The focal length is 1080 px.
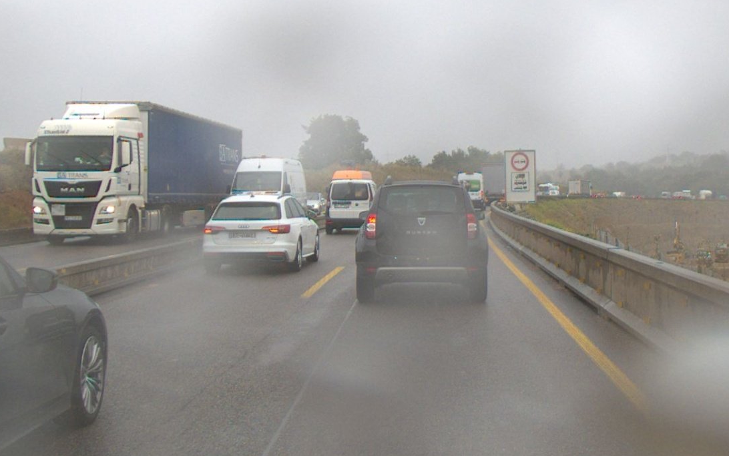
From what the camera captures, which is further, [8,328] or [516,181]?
[516,181]

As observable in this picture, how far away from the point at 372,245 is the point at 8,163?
1980 inches

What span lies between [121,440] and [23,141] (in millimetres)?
61137

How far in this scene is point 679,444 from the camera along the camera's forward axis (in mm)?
7443

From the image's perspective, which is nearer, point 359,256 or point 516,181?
point 359,256

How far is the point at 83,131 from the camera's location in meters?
32.0

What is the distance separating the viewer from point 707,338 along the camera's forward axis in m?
8.50

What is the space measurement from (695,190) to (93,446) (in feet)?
16.7

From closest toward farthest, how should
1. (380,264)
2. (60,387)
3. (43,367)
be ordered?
(43,367)
(60,387)
(380,264)

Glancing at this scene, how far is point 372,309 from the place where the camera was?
14068 mm

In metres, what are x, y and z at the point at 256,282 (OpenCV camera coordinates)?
(-1.93, 0.91, 19.49)

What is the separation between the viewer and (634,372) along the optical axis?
8.89 meters

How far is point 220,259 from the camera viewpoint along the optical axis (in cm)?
1955

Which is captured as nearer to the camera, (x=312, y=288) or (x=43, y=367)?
(x=43, y=367)

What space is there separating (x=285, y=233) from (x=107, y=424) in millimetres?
12316

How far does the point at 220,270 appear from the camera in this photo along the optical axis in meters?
19.5

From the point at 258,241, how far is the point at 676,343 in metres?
11.3

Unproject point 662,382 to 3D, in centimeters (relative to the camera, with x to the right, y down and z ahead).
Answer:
(247, 123, 883)

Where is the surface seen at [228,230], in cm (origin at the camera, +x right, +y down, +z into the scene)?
(-242, 3, 1953)

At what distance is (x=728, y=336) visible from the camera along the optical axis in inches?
307

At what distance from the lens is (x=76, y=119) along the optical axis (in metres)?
32.3

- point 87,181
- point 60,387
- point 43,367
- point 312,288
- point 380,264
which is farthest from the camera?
point 87,181

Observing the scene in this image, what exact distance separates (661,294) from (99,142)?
2507 centimetres
